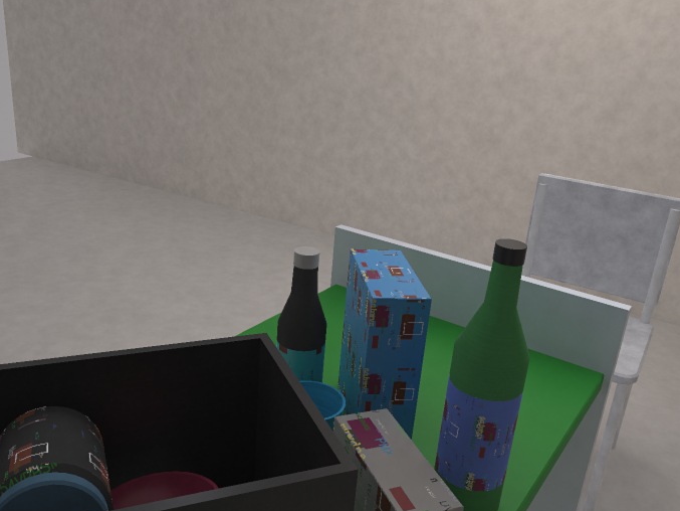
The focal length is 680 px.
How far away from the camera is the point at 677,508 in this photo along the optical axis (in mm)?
1981

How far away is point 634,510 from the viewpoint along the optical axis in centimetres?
195.6

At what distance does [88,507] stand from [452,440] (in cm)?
38.5

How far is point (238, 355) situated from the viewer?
59.8 centimetres

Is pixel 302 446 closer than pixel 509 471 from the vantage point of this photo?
Yes

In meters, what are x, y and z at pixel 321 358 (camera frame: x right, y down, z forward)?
(-0.022, 0.126, 0.822)

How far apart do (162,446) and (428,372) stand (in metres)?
0.50

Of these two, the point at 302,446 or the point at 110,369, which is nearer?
the point at 302,446

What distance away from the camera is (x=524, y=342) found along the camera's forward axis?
670 mm

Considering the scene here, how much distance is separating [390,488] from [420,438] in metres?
0.24

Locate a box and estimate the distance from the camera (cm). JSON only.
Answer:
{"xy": [398, 498], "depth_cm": 60.2}

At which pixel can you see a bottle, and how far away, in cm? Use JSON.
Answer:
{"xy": [485, 391], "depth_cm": 66.2}

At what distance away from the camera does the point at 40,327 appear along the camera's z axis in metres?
2.69

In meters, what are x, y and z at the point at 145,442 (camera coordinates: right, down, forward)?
(-0.172, 0.165, 0.591)

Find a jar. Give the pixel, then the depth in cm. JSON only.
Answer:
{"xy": [45, 472], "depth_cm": 43.9}

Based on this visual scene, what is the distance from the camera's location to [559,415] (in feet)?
3.04

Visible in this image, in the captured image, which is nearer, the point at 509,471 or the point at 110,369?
the point at 110,369

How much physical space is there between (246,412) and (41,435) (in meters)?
0.19

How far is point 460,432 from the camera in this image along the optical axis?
2.259 ft

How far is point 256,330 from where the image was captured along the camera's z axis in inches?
42.86
